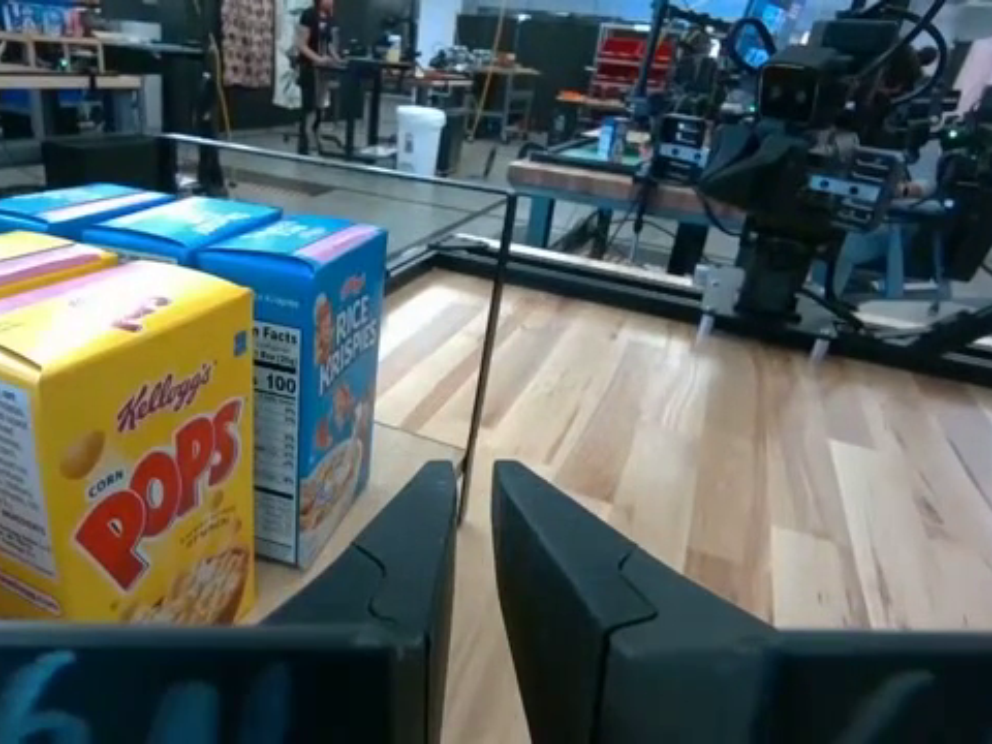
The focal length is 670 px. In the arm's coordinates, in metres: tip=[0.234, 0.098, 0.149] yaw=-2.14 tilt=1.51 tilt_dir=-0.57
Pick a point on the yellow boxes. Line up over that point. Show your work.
Yellow boxes: pixel (96, 445)
Where the gripper would land: below the image
Gap right in the image ≈ -0.084 m
Gap up in the image ≈ 0.040 m
Image right, in the arm's axes = (cos(yaw), sin(yaw)) = (cos(-2.14), sin(-2.14)) = (-0.539, -0.842)
Image up, in the arm's axes = (-sin(yaw), cos(yaw)) = (0.842, -0.539)
Move = gap right × image right + gap up × image up = -0.084 × (-0.539, -0.842) + 0.040 × (0.842, -0.539) = (0.079, 0.049) m
New position = tip + move = (0.234, 0.098) + (0.079, 0.049) = (0.313, 0.147) m
Distance to move = √(0.079² + 0.049²) = 0.093 m
Already lined up (within 0.02 m)? 0.093 ≥ 0.02, so no
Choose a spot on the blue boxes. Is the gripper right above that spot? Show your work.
Blue boxes: pixel (302, 362)
Where the gripper would land: below the image
Gap right in the image ≈ -0.048 m
Gap up in the image ≈ 0.110 m
Image right, in the arm's axes = (cos(yaw), sin(yaw)) = (cos(-2.14), sin(-2.14)) = (-0.539, -0.842)
Image up, in the arm's axes = (-sin(yaw), cos(yaw)) = (0.842, -0.539)
Move = gap right × image right + gap up × image up = -0.048 × (-0.539, -0.842) + 0.110 × (0.842, -0.539) = (0.118, -0.019) m
New position = tip + move = (0.234, 0.098) + (0.118, -0.019) = (0.352, 0.079) m
Distance to move = √(0.118² + (-0.019)²) = 0.120 m
Lined up (within 0.02 m)? 0.120 ≥ 0.02, so no
